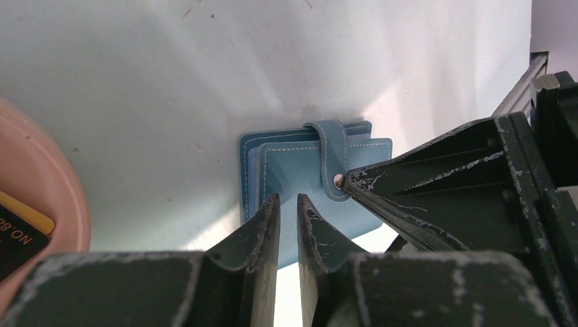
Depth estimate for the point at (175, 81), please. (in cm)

12.3 cm.

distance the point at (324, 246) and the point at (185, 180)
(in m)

0.080 m.

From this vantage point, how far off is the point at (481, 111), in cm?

34.2 cm.

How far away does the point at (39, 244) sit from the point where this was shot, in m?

0.096 m.

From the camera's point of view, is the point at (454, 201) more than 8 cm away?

Yep.

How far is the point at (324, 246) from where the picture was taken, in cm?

8.1 cm.

